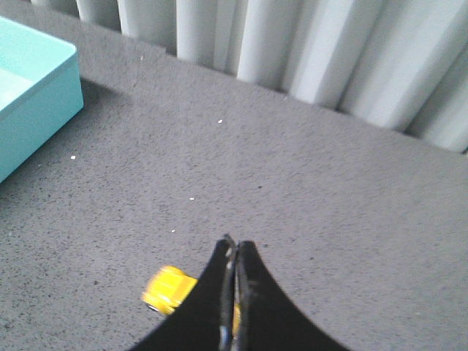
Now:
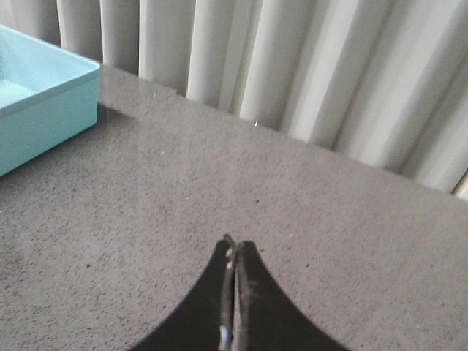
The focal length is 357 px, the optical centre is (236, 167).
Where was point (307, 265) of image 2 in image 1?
[311, 258]
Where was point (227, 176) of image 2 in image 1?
[226, 159]
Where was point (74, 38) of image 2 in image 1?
out of view
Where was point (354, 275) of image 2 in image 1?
[358, 264]
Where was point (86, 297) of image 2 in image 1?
[98, 318]
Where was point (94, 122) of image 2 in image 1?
[81, 107]
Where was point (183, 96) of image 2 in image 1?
[174, 56]
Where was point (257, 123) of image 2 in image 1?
[256, 85]
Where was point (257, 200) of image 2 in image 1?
[260, 186]
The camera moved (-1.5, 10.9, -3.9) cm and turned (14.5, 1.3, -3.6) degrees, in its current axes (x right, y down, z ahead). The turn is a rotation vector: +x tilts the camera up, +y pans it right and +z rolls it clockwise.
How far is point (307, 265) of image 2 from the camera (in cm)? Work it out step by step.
Match in image 1: (311, 258)
Lens distortion: small
Without the rotation = (311, 258) rotated by (-14.5, -1.3, 3.6) degrees = (301, 368)
Parallax in y = 368 - 265 = 103 px
Pixels from centre = 368 - 167 = 201 px
Depth = (focal length * move down - pixels from centre * move ahead) / parallax = (357 * 10.9 - 201 * (-3.9)) / 103 = (3891.3 - (-783.9)) / 103 = 4675.2 / 103 = 45.4 cm
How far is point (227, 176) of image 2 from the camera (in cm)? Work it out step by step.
Match in image 1: (226, 159)
Lens distortion: small
Without the rotation = (226, 159) rotated by (-14.5, -1.3, 3.6) degrees = (215, 250)
Parallax in y = 250 - 176 = 74 px
Pixels from centre = 250 - 167 = 83 px
Depth = (focal length * move down - pixels from centre * move ahead) / parallax = (357 * 10.9 - 83 * (-3.9)) / 74 = (3891.3 - (-323.7)) / 74 = 4215 / 74 = 57.0 cm
